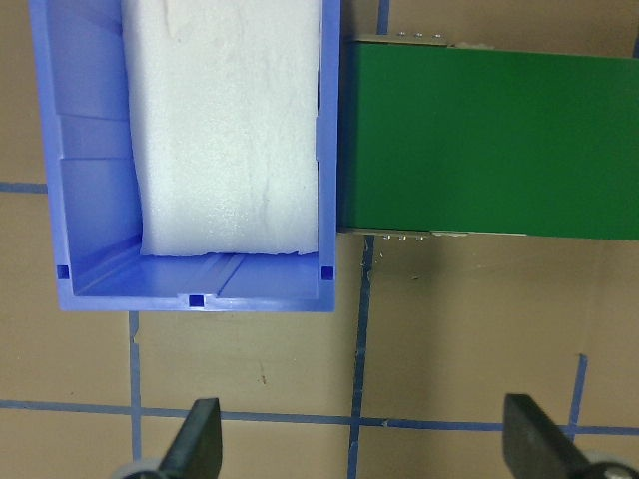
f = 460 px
Operator: How far is the blue bin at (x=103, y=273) displaced vertically from the end effector's aim, in the end effector frame, in centimetres?
Robot: up: 0.7
Operator: Gripper needs to go left or right to reach the blue bin?
Robot: left
Operator: how far forward along the tool axis is the blue bin relative to the finger tips
Give it in centimetres. Leave out the unit.
Robot: 21.6
